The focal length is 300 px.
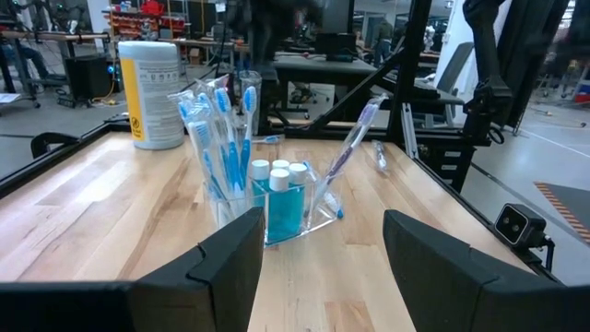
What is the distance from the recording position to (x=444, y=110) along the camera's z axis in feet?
3.475

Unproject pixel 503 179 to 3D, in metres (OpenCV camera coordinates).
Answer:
(1.688, 0.086, 2.420)

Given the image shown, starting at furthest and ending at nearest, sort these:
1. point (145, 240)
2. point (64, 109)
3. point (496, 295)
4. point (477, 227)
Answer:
point (64, 109), point (477, 227), point (145, 240), point (496, 295)

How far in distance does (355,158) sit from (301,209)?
30.3 cm

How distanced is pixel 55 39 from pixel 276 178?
4.489m

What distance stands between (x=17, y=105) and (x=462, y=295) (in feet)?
14.607

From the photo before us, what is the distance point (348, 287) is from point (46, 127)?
3.400 meters

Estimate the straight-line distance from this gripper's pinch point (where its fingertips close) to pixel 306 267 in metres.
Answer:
0.273

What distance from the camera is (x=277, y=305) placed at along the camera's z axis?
310mm

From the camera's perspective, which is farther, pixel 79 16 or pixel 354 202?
pixel 79 16

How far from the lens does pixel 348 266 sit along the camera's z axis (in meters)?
0.371

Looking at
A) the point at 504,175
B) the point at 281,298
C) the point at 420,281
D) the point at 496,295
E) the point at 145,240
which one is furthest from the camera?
the point at 504,175

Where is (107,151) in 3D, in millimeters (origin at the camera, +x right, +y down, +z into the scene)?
(-397, -36, 618)

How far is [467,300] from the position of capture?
62 mm

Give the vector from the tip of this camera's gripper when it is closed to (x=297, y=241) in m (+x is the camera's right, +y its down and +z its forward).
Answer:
(-0.010, 0.079, 0.296)

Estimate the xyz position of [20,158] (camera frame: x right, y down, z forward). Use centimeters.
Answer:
(-208.9, -8.0, 222.8)

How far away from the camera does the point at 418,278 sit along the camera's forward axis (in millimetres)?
82

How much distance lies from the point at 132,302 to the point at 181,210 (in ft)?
1.447

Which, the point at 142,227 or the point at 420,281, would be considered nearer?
the point at 420,281

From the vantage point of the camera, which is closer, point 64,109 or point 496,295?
point 496,295

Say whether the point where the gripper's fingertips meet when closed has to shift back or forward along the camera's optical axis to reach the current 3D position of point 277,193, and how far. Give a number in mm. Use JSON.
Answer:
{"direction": "forward", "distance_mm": 259}

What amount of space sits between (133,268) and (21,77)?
4.533 metres

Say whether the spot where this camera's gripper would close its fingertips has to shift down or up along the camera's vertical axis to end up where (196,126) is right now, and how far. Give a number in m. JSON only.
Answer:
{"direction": "up", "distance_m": 0.061}

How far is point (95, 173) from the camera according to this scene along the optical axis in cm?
53.5

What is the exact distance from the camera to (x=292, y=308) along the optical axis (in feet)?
1.014

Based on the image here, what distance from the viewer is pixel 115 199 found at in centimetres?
46.3

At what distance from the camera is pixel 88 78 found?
3.459m
